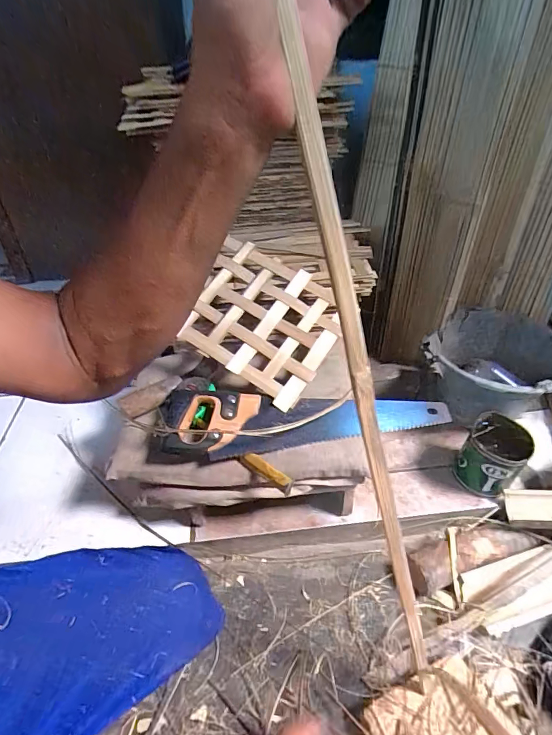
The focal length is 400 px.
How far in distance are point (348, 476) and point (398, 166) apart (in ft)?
2.530

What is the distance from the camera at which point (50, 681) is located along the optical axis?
369mm

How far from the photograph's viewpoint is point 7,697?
0.357 m

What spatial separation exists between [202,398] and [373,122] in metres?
0.811

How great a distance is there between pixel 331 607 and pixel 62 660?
39.7 centimetres

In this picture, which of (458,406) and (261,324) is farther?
(458,406)

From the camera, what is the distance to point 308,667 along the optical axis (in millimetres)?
574

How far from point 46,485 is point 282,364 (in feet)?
1.629

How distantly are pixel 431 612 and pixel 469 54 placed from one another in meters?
0.993

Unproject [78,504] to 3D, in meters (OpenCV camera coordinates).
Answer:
(-0.350, 0.243, 0.714)

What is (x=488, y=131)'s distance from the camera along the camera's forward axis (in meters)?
0.795

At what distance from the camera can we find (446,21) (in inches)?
29.72

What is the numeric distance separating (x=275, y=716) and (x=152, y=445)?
1.304 feet

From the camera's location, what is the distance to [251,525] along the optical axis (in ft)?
2.234

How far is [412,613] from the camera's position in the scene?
0.460 meters

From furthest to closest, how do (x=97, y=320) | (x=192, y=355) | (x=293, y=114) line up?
(x=192, y=355), (x=97, y=320), (x=293, y=114)

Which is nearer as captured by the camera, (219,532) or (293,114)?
(293,114)

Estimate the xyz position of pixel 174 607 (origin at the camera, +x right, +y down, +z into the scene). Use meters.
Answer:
(-0.106, 0.250, 0.421)

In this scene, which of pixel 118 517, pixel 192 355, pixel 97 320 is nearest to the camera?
pixel 97 320

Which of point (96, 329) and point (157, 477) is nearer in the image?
point (96, 329)

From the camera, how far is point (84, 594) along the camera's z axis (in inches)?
15.97

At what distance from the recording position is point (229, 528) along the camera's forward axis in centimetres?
68.0

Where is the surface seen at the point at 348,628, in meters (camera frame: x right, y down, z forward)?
(0.111, 0.397, 0.613)
